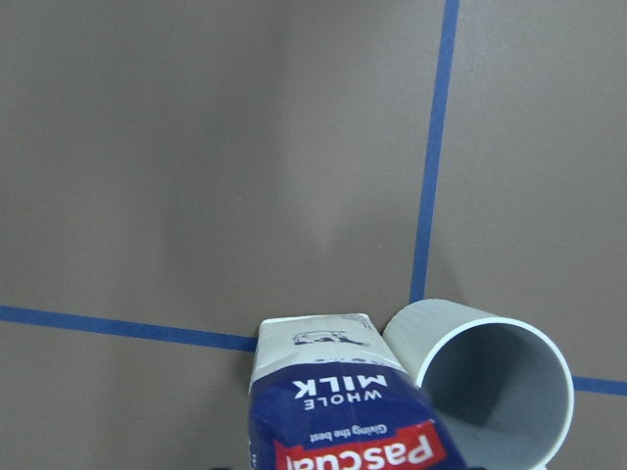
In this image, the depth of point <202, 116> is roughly 31.1 cm.
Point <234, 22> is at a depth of 31.3 cm.
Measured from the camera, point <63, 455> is 30.4 cm away.
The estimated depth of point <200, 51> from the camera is 31.1 cm.
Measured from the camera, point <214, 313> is 31.2 cm away.
